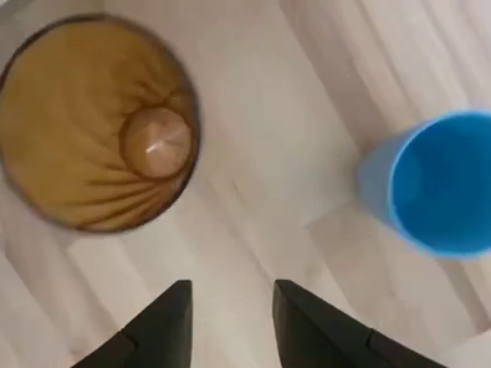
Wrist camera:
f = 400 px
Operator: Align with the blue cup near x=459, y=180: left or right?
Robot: right
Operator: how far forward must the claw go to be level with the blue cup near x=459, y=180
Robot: 0.168 meters
